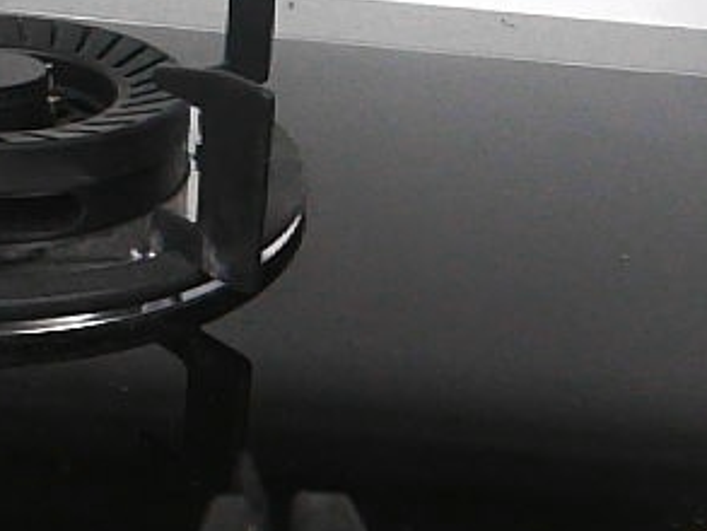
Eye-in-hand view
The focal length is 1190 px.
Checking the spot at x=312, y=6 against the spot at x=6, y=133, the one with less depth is the spot at x=6, y=133.
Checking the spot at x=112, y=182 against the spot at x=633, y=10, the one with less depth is the spot at x=112, y=182.
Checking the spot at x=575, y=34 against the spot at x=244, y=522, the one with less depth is the spot at x=244, y=522.
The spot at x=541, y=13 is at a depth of 59 centimetres.
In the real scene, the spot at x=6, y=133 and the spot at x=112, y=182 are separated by 3 centimetres, point to point.
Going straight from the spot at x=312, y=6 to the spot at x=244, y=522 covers 48 centimetres.
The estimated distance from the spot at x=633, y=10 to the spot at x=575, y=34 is 5 centimetres.
